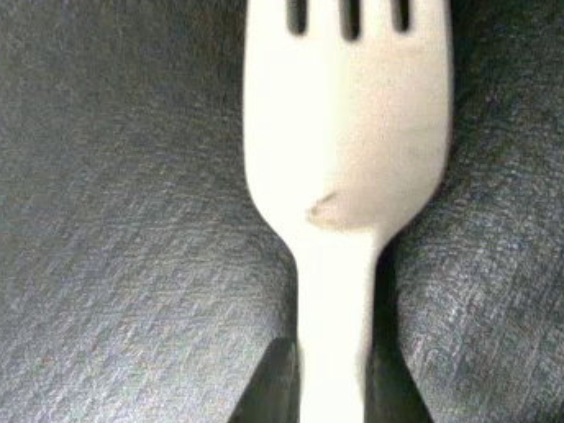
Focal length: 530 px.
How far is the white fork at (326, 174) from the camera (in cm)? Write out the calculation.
Actual size ≈ 2.8 cm
Endpoints: (246, 172), (440, 177)
Size in the image = √((440 − 246)² + (177 − 172)²) = 194 px
Depth = focal length × actual size / size in the image = 530 × 2.8 / 194 = 7.6 cm
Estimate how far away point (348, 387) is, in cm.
8.8
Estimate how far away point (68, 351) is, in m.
0.105
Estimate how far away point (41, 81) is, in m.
0.080
